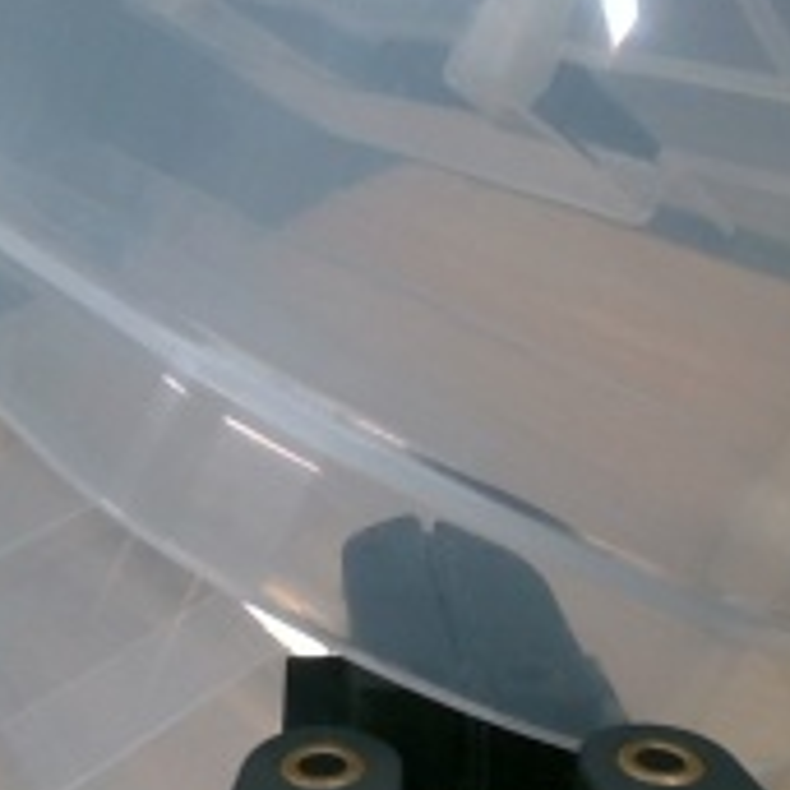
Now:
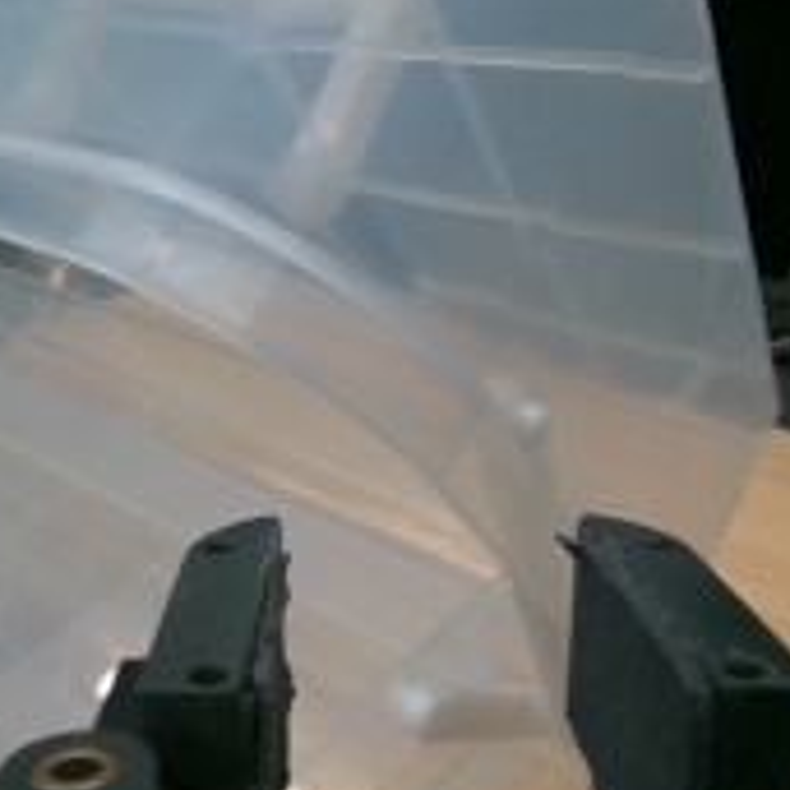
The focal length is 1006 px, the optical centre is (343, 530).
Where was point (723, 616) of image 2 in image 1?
on the gripper
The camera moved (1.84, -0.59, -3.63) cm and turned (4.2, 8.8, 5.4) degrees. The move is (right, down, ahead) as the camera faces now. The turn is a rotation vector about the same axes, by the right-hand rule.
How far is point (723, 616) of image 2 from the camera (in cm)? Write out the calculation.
Same point in image 1: it moves with the camera, so can't triangulate
Depth ≈ 8.2 cm
